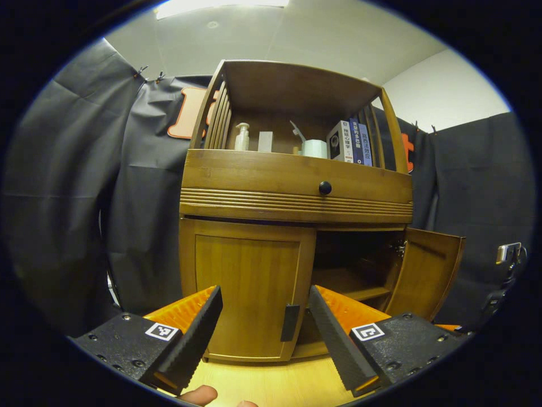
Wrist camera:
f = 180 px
The camera is separated from the spot at pixel [204, 91] by 0.687m.
In camera coordinates, the spot at pixel [367, 219] has a depth of 0.345m.
The distance from the camera to the spot at pixel [222, 223] comes out to 0.320m.
The spot at pixel [415, 250] lies at roughly 0.304m from the camera.
distance from the spot at pixel [415, 250] to the spot at pixel [132, 229] is roughly 0.878m
The spot at pixel [148, 219] appears at a camera distance of 0.567m.
Out of the spot at pixel [158, 105] and the spot at pixel [132, 229], the one further from the camera is the spot at pixel [158, 105].
